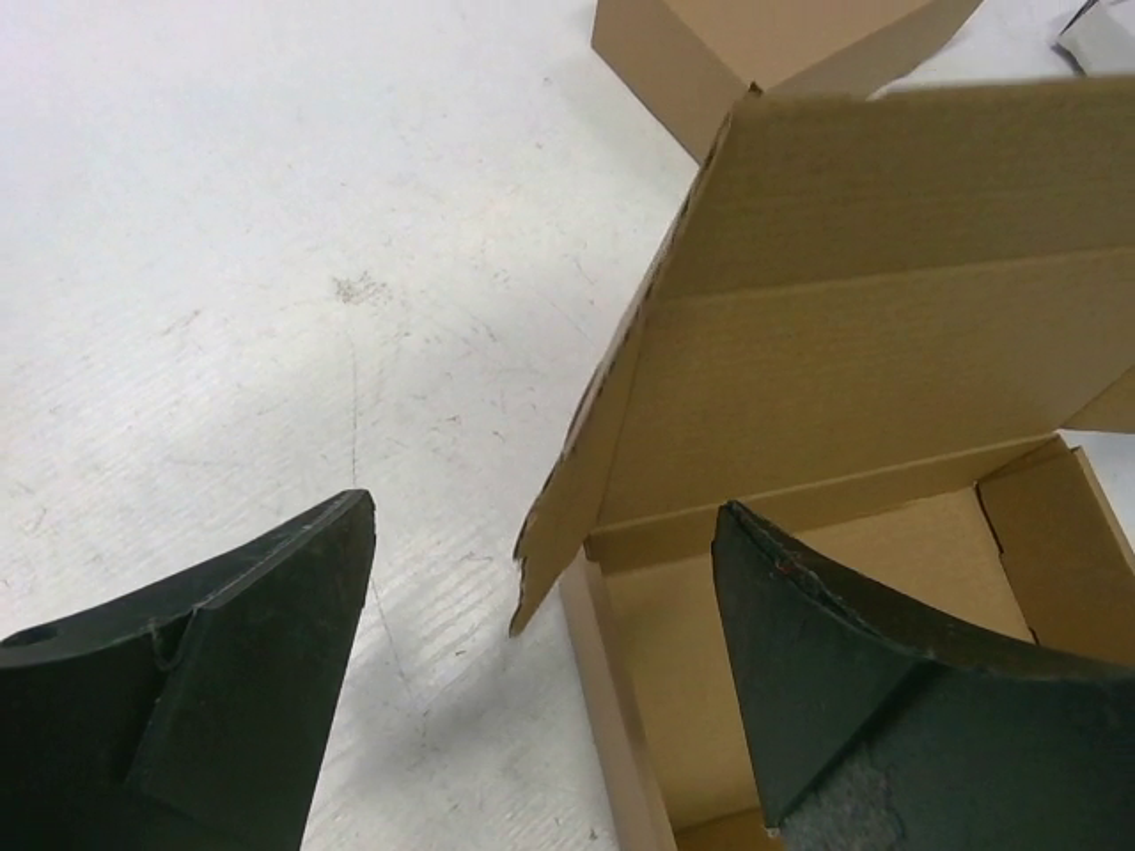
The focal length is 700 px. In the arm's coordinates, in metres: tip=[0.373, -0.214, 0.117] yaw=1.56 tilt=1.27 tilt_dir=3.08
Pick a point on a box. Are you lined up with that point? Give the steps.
Box: at (884, 296)
Going straight down, the gripper lands at: (508, 592)
Offset right in the picture ≈ 0.058 m
Offset up in the picture ≈ 0.033 m
Picture right, in the arm's axes = (cos(yaw), sin(yaw)) = (cos(1.56), sin(1.56)) = (0.011, 1.000)
Picture up, in the arm's axes = (-sin(yaw), cos(yaw)) = (-1.000, 0.011)
Move = offset right × picture right + offset up × picture up = 0.058 × (0.011, 1.000) + 0.033 × (-1.000, 0.011) = (-0.032, 0.058) m
Goal = tip + move = (0.373, -0.214) + (-0.032, 0.058) = (0.341, -0.156) m
Distance to move = √((-0.032)² + 0.058²) = 0.066 m
Lined up (within 0.02 m)? 0.066 ≥ 0.02, so no
